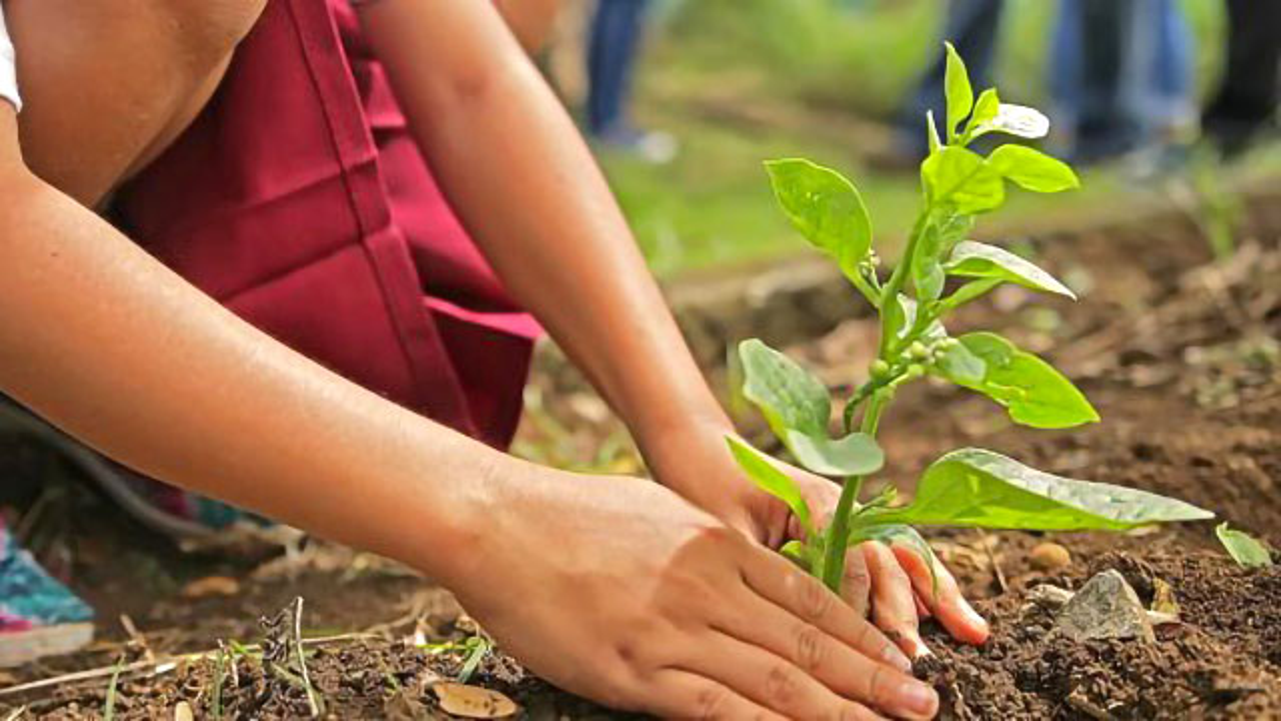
how far away is the green seedling at (929, 353) from the camera in this shot
[A] 108 centimetres
[B] 166 centimetres
[C] 255 centimetres
[D] 393 centimetres
Answer: [A]
The green leaf at (1027, 497) — depth?
[A] 23 centimetres
[B] 232 centimetres
[C] 49 centimetres
[D] 107 centimetres
Answer: [D]
What distance is the small rock at (1105, 611) from the camera at?
[A] 248 centimetres
[B] 117 centimetres
[C] 55 centimetres
[D] 525 centimetres
Answer: [B]
Tell me how far into the scene the surface at (299, 397) sits, measured from the camera.
[A] 110 centimetres
[B] 61 centimetres
[C] 196 centimetres
[D] 34 centimetres
Answer: [A]
Could you figure out which of the surface at (655, 341) and the surface at (939, 175) is farther away?
[A] the surface at (655, 341)
[B] the surface at (939, 175)
Answer: [A]
